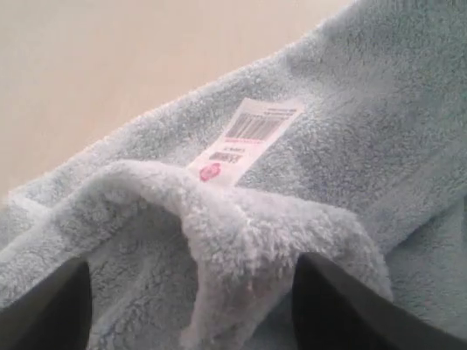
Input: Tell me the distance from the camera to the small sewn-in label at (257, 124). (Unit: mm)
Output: 209 millimeters
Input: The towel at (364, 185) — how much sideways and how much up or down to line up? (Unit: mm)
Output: Right 75 millimeters; up 6 millimeters
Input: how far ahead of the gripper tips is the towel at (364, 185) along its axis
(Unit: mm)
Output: 80 millimeters
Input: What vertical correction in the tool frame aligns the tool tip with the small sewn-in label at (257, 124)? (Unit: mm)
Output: Up 28 millimeters
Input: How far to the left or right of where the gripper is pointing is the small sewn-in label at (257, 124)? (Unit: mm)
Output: Right 30 millimeters
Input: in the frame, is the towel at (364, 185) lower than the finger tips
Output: No
